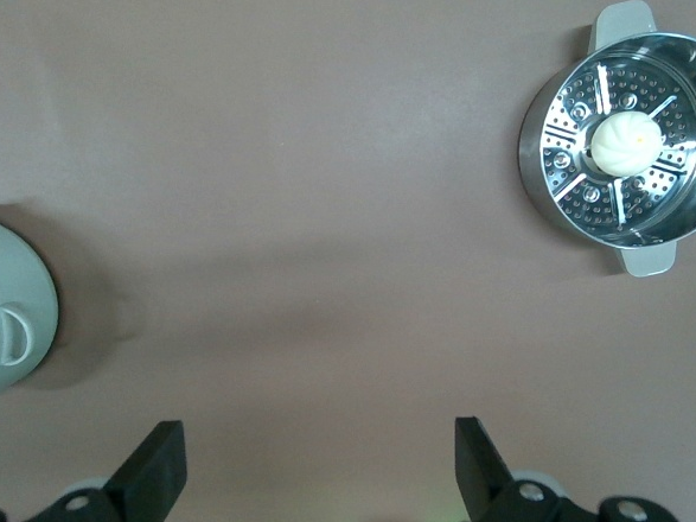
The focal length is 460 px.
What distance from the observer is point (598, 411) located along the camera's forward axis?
25.43 inches

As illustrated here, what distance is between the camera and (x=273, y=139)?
0.592m

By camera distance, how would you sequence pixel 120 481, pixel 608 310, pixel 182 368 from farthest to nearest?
pixel 182 368, pixel 608 310, pixel 120 481

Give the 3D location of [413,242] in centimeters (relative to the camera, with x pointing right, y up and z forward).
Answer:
(8.7, 2.5, 61.0)

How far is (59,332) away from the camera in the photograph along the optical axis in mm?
655

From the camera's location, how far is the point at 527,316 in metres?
0.624

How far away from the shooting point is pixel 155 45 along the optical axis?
576 millimetres

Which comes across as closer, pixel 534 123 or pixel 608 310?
pixel 534 123

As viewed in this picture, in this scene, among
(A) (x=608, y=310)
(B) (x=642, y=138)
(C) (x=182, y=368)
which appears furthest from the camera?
(C) (x=182, y=368)

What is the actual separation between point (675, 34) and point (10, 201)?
84.2 cm

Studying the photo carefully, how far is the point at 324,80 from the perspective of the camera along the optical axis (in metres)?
0.576

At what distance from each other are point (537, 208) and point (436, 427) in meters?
0.338

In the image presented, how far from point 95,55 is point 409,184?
0.435m

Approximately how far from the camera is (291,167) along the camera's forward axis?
23.56 inches

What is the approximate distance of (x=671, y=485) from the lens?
663 millimetres

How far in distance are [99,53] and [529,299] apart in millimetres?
648

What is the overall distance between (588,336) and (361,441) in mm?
354

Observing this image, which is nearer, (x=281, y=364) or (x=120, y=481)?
(x=120, y=481)

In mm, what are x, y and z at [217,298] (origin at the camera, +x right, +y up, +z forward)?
(-180, -52, 637)

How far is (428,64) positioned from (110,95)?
409mm

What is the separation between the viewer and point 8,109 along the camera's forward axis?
0.599 m

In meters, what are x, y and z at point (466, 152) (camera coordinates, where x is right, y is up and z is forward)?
(0.152, 0.139, 0.586)

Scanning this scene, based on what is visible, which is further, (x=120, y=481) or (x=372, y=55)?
(x=372, y=55)
